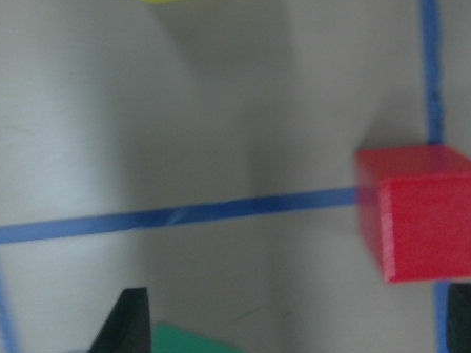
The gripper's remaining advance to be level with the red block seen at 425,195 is 4.5 cm.
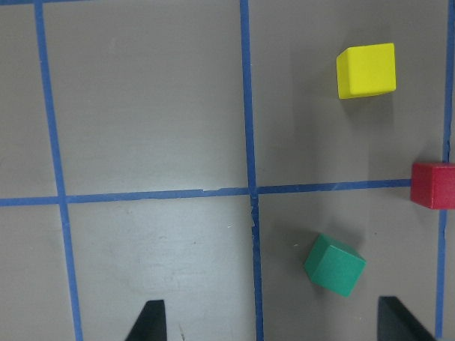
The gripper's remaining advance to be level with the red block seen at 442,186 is 23.3 cm.
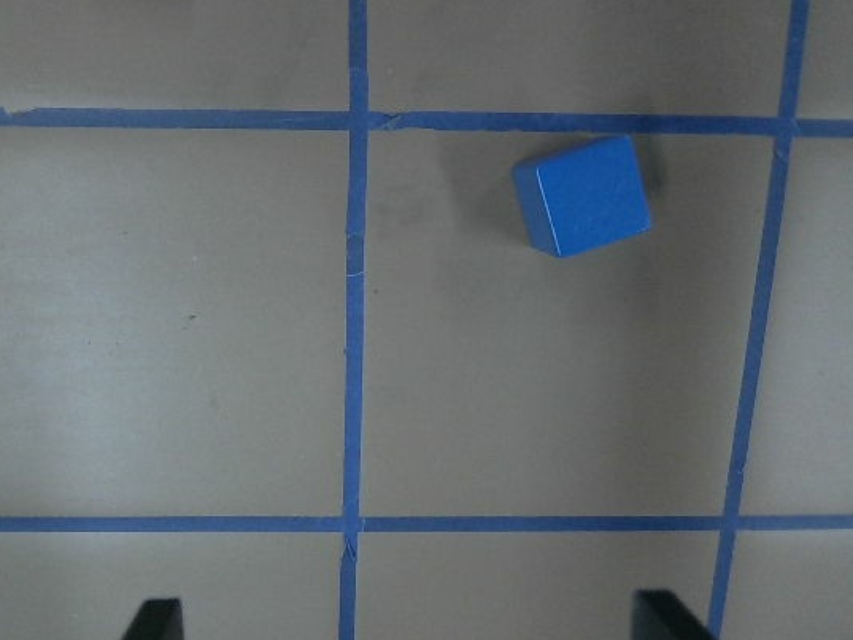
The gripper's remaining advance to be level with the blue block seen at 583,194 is 21.9 cm.
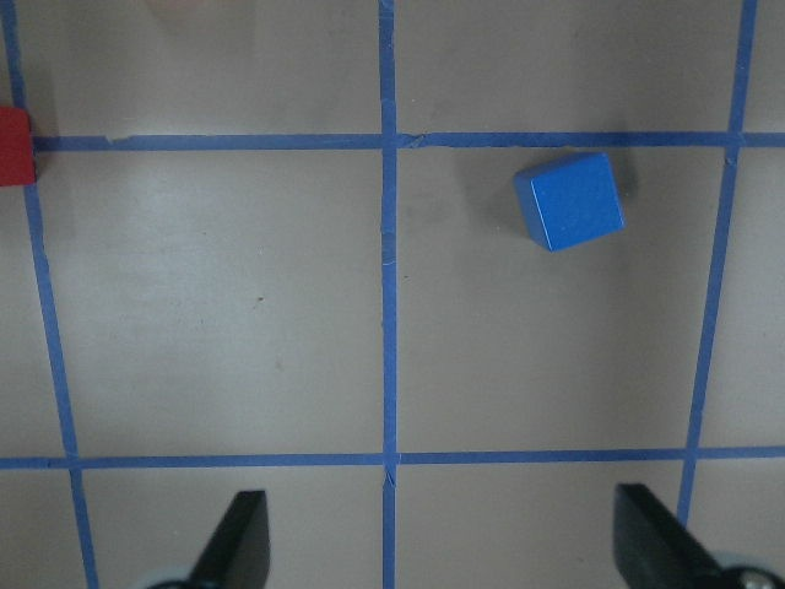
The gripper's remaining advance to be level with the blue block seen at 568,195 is 20.1 cm.
